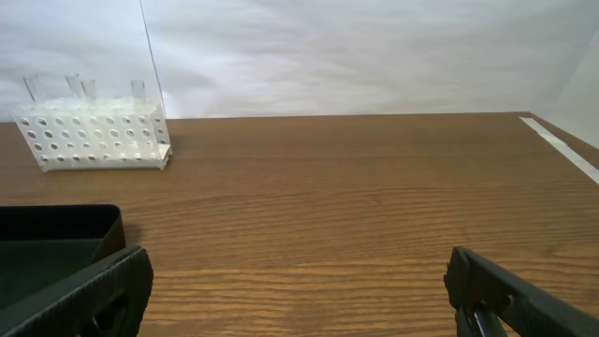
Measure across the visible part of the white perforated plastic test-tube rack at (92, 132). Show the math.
True size ~ 19.1 cm
Opposite edges: (22, 131), (166, 127)
Apparent size = sqrt((166 - 22)**2 + (131 - 127)**2) = 144 px
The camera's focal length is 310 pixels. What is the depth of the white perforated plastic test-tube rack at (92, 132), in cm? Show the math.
Depth = focal length * true size / apparent size = 310 * 19.1 / 144 = 41.1 cm
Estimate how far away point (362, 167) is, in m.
0.469
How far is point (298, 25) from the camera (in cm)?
54.1
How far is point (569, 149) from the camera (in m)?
0.519
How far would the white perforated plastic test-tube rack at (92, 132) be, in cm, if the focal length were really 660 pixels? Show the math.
Depth = focal length * true size / apparent size = 660 * 19.1 / 144 = 87.5 cm
